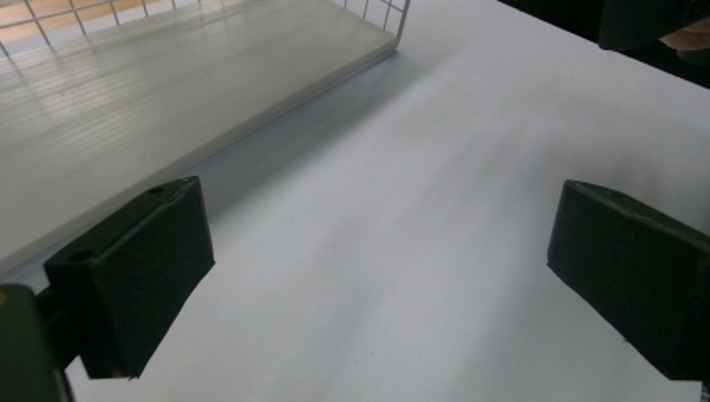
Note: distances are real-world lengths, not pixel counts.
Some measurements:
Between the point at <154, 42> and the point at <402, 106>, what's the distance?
Close to 20.4 cm.
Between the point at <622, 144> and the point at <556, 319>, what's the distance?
Close to 21.1 cm.
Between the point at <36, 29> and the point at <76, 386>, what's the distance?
Close to 30.1 cm.
